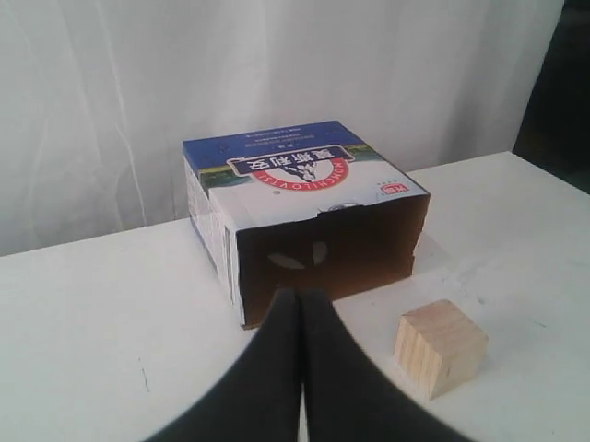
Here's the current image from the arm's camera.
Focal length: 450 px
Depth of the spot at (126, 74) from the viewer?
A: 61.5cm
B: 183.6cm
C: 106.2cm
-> A
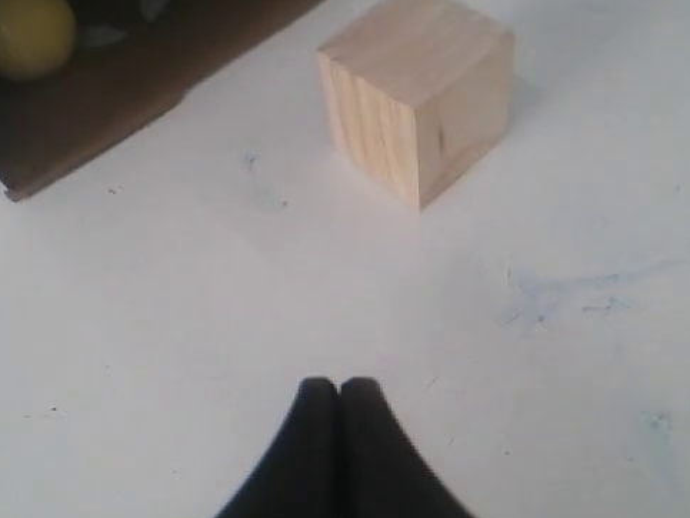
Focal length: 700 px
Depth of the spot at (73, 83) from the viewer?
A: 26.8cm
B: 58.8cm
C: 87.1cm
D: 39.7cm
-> D
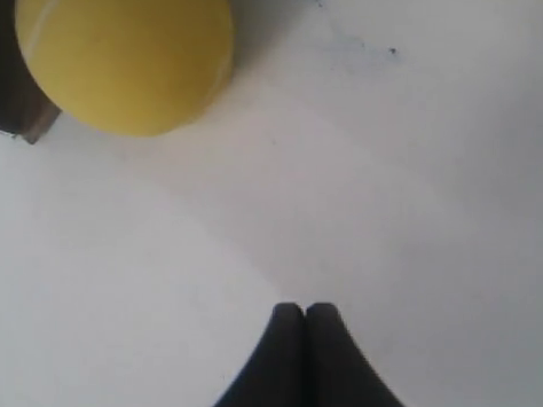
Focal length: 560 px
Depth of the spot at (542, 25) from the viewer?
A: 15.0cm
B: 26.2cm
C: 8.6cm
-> A
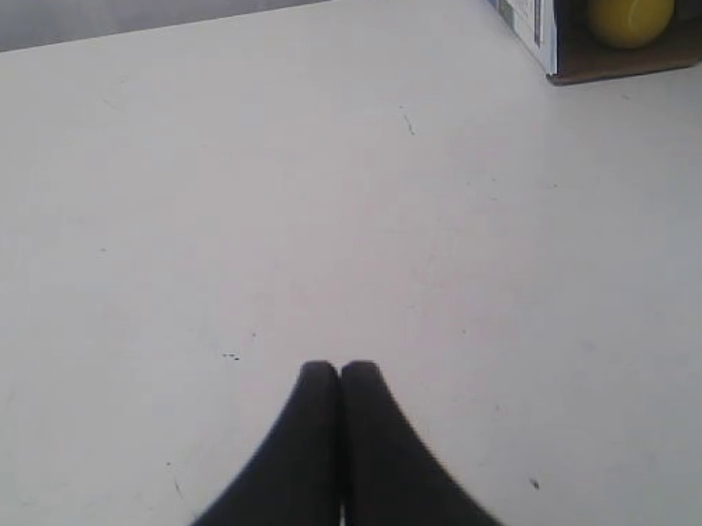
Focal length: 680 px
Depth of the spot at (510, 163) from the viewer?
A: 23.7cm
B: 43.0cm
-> B
